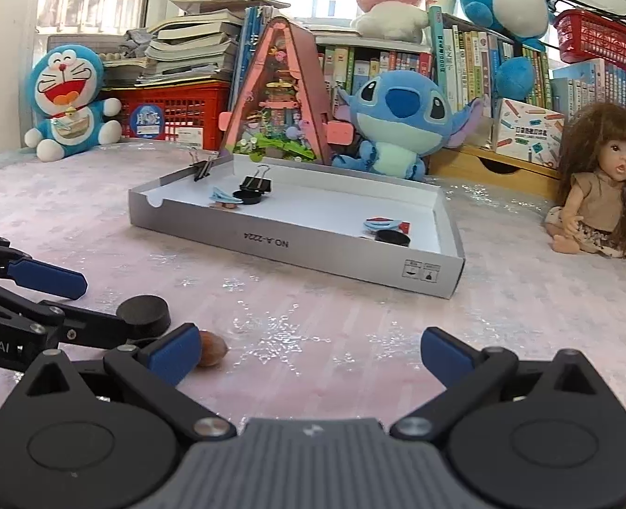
Please verify whether the lens is less than 40 mm from point 62,406. Write 1 for yes and 0 for no.
0

How far is point 464,149 from me, looking through this camera? Reply in plain English.
It's 511 mm away.

Can you tell how far point 520,245 is from the camera? Reply in plain English.
370 mm or so.

